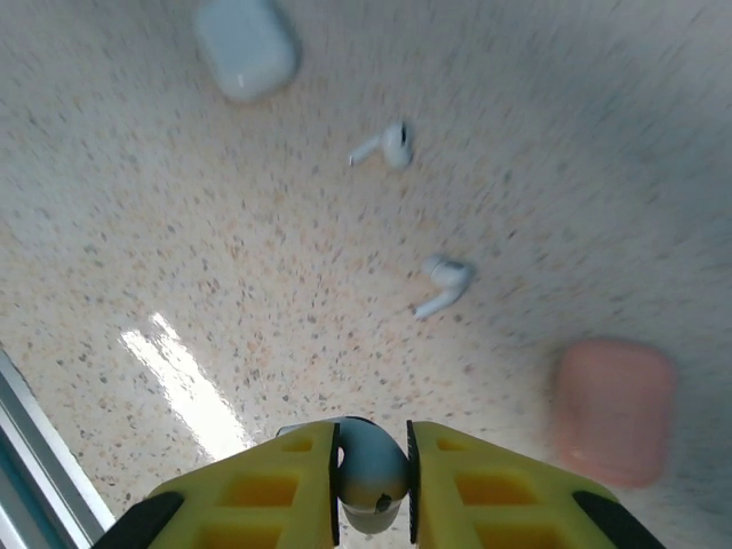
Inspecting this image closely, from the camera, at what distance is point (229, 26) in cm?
22.8

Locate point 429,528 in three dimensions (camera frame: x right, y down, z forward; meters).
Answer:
(0.009, 0.035, 0.062)

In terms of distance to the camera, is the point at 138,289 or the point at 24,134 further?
the point at 24,134

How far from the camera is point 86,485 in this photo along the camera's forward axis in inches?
8.69

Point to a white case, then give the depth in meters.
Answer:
(246, 47), 0.226 meters

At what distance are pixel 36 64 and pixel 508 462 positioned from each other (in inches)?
12.95

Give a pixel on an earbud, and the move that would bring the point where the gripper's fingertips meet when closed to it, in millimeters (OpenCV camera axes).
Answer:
[368, 471], offset (-1, 1, -10)

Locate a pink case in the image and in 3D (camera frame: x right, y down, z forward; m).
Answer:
(614, 410), at (0.100, 0.053, 0.180)

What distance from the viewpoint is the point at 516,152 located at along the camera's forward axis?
0.729 ft

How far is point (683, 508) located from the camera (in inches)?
7.49

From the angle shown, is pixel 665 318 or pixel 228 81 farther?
pixel 228 81

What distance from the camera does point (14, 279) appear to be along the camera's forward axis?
0.241 meters

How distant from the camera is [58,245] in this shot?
0.242 m

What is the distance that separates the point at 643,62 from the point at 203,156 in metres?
0.232

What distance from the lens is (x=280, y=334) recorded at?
8.69 inches

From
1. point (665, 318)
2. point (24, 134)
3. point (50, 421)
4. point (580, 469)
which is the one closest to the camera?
point (580, 469)

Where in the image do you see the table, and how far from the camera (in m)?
[173,229], 0.236 m

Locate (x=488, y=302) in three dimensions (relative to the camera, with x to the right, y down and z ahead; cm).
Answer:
(5.7, 1.1, 21.2)

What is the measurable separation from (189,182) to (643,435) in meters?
0.243

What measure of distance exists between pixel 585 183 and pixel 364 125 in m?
0.114

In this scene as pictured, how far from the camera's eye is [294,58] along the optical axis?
0.233m
